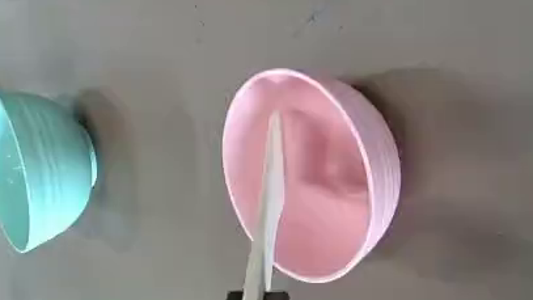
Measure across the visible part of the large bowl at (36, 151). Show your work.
Real size ≈ 16.9 cm
Edges: (24, 93), (55, 235)
Size in the image = sqrt((55 - 24)^2 + (235 - 93)^2) = 145 px
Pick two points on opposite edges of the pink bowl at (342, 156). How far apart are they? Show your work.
Real size ≈ 11.8 cm
Edges: (238, 92), (376, 243)
Size in the image = sqrt((376 - 238)^2 + (243 - 92)^2) = 205 px
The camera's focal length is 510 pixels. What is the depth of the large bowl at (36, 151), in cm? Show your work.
Distance from the camera = focal length * real size / size in the image = 510 * 16.9 / 145 = 59.4 cm
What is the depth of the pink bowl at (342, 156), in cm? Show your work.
Distance from the camera = focal length * real size / size in the image = 510 * 11.8 / 205 = 29.4 cm
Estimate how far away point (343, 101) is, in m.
0.249
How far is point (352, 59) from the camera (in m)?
0.306
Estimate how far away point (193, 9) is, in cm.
42.1
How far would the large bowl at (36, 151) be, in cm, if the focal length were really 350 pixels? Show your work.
Distance from the camera = focal length * real size / size in the image = 350 * 16.9 / 145 = 40.8 cm
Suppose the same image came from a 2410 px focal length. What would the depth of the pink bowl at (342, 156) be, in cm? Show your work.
Distance from the camera = focal length * real size / size in the image = 2410 * 11.8 / 205 = 138.7 cm
